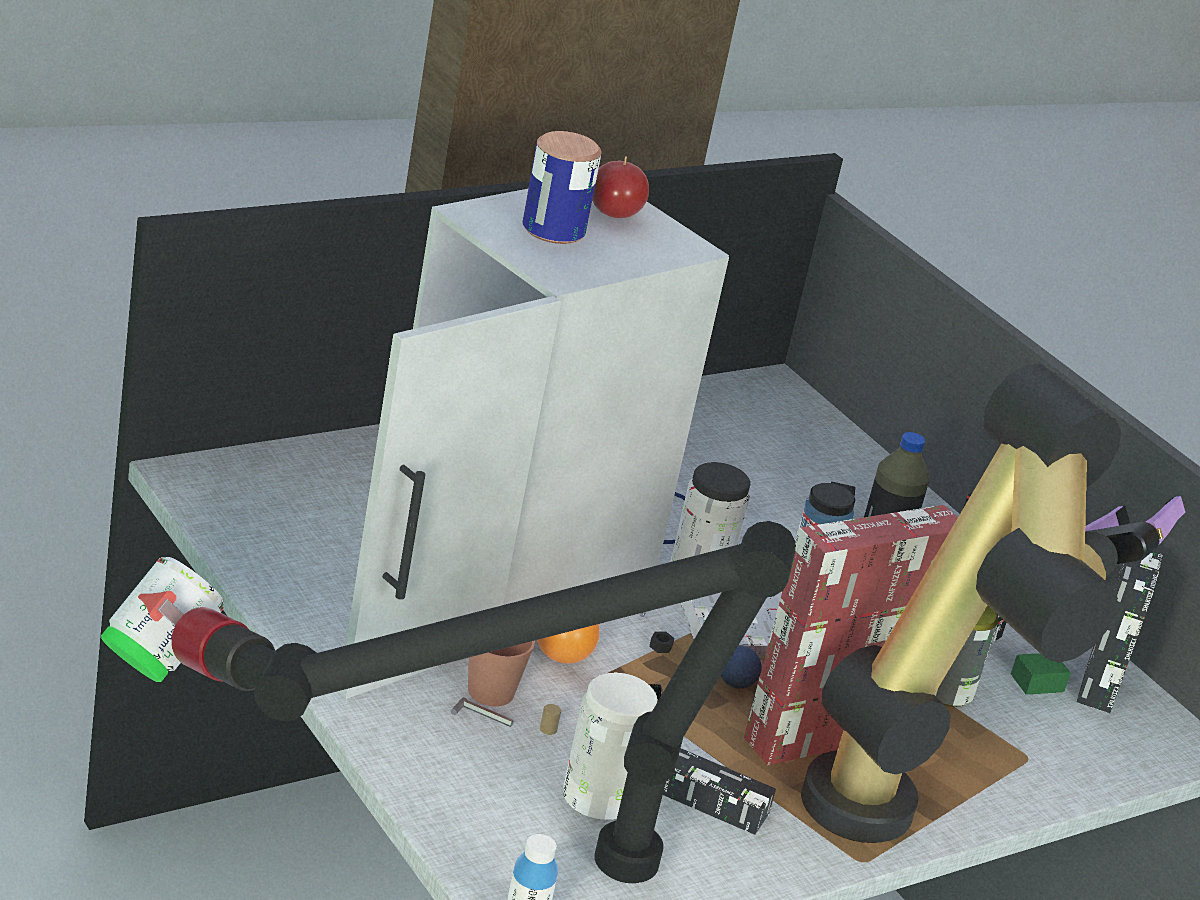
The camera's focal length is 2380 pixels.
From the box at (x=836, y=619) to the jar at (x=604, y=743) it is 1 ft.
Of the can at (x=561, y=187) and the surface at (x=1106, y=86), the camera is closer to the can at (x=561, y=187).
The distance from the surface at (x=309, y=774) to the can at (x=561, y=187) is 4 ft.
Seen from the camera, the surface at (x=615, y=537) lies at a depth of 9 ft.
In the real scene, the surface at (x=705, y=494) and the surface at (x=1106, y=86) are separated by 13 ft, point to point.
